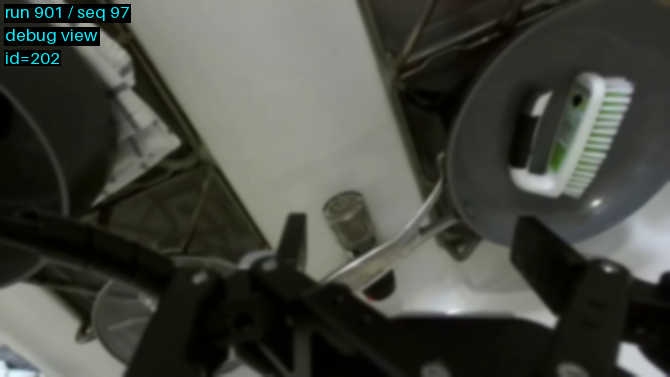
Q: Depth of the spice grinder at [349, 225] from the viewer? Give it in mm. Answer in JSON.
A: {"value_mm": 361}
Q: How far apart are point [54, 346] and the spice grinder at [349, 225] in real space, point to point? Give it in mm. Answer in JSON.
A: {"value_mm": 377}
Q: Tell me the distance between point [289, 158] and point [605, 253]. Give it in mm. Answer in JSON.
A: {"value_mm": 381}
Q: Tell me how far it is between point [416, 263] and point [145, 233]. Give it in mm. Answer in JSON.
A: {"value_mm": 289}
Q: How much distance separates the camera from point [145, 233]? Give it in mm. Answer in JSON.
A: {"value_mm": 363}
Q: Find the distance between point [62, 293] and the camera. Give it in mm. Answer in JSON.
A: {"value_mm": 406}
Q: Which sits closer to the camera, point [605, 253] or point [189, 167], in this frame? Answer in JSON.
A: {"value": "point [189, 167]"}
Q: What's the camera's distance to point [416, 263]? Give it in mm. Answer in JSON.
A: {"value_mm": 446}
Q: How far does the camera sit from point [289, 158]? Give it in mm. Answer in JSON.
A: {"value_mm": 356}
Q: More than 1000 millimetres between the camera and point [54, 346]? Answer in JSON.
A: {"value": false}
